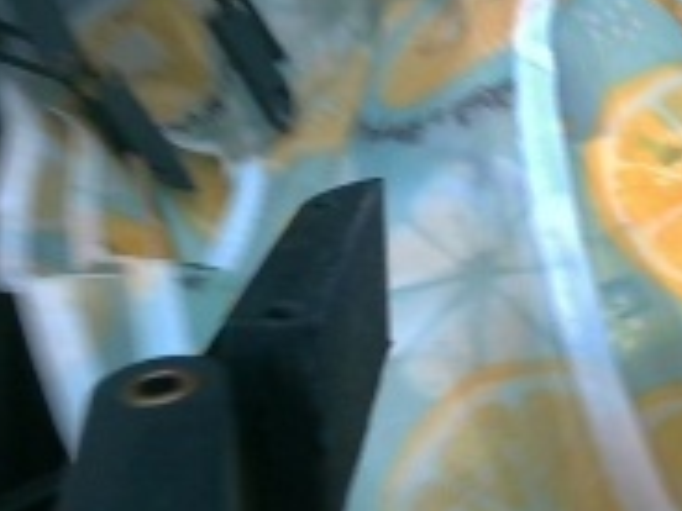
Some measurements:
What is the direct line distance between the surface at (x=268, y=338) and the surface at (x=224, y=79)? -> Roughly 20.2 cm in a straight line.
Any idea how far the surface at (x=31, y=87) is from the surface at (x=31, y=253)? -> The distance is about 5.0 cm.
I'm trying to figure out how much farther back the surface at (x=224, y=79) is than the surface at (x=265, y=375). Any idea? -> It's 18.9 cm farther away.
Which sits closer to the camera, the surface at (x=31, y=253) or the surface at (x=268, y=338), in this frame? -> Going with the surface at (x=268, y=338).
